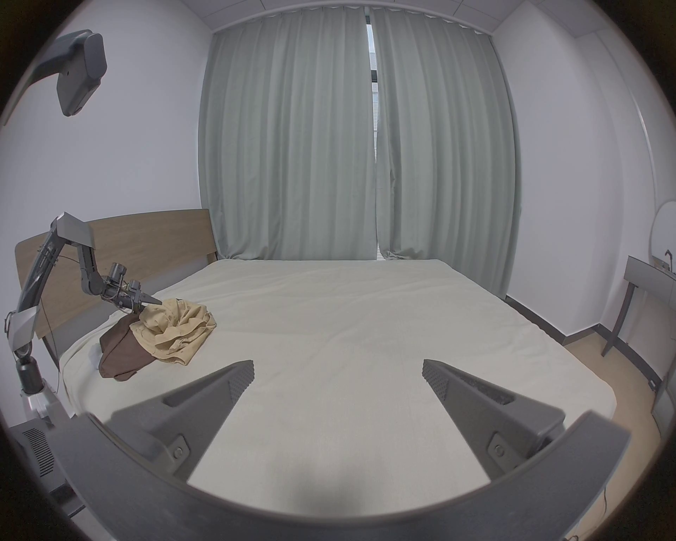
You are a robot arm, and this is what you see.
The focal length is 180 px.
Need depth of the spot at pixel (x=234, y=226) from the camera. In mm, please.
The camera is 1438 mm from the spot at pixel (x=234, y=226).
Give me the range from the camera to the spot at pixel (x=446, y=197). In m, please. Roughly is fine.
That's 1.25 m.
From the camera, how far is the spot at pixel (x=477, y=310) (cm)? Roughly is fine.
That's 64 cm.
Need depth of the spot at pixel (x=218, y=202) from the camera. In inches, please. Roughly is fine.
Estimated at 54 in.
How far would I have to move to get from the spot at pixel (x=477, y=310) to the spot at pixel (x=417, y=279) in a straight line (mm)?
Straight line: 401 mm.
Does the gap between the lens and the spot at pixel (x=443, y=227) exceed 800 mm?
yep
